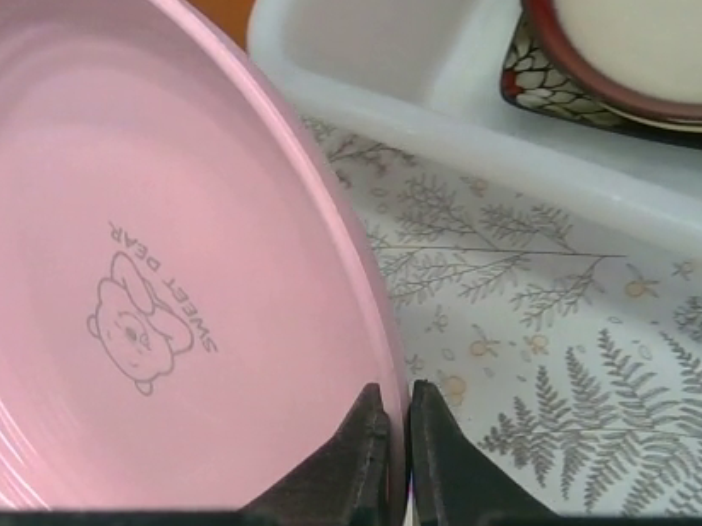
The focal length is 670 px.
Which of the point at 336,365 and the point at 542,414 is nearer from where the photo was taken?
the point at 336,365

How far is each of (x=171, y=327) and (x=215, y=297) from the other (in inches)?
0.85

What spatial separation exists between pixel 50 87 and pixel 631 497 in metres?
0.294

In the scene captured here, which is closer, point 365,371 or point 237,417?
point 365,371

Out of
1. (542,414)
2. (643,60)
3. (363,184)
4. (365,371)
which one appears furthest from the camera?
(363,184)

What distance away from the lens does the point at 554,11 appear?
34.5cm

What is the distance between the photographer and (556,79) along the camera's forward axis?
360mm

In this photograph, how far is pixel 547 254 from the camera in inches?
14.19

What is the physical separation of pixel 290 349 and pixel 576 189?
12.8 cm

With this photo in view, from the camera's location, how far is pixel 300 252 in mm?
151

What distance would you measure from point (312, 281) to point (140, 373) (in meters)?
0.076

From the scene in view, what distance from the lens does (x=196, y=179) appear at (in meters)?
0.164

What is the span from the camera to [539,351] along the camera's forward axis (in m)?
0.347

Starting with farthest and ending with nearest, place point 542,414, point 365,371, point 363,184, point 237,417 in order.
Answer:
point 363,184, point 542,414, point 237,417, point 365,371

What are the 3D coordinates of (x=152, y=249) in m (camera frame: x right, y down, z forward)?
(-0.051, -0.003, 0.180)

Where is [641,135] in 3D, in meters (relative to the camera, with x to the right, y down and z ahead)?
(0.144, -0.063, 0.326)

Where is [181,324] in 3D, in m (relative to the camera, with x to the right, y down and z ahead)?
(-0.045, 0.017, 0.183)

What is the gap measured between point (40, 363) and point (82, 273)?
0.045 metres

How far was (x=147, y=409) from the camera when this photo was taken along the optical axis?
20.1 cm

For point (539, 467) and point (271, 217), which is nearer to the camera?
point (271, 217)

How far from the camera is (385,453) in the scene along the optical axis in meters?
0.101

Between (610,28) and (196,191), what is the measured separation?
0.248 meters

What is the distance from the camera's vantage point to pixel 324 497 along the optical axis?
0.083 meters
